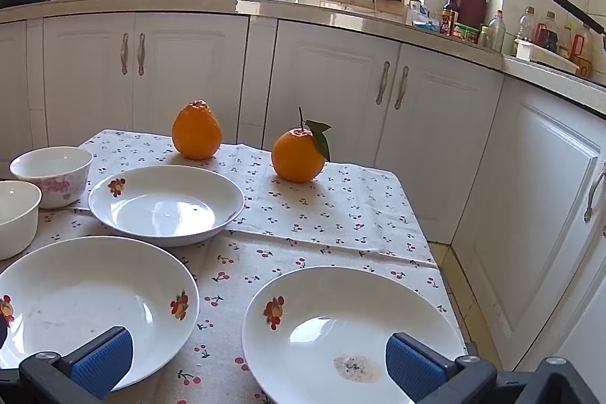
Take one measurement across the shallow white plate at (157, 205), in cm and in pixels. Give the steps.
Actual size ≈ 17.8 cm
Edge pixels: (89, 206), (243, 206)
Size in pixels = 243 − 89 = 154 px
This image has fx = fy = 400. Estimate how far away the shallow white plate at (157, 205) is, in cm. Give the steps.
Depth = focal length × actual size / size in pixels = 400 × 17.8 / 154 = 46.2 cm
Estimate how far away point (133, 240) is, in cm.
36.4
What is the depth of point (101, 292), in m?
0.34
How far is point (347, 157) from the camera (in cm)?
128.2
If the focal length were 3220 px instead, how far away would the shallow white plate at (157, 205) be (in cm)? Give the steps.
Depth = focal length × actual size / size in pixels = 3220 × 17.8 / 154 = 372.2 cm
